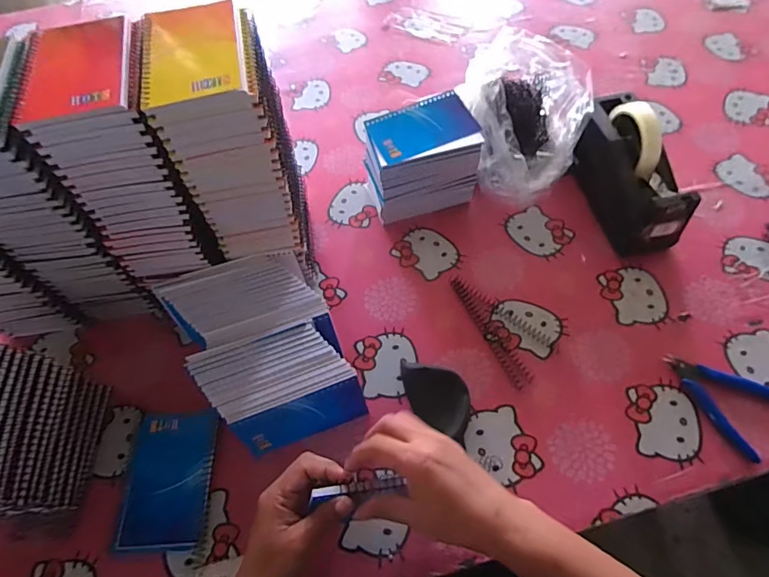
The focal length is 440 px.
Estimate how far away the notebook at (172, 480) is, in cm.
46.9
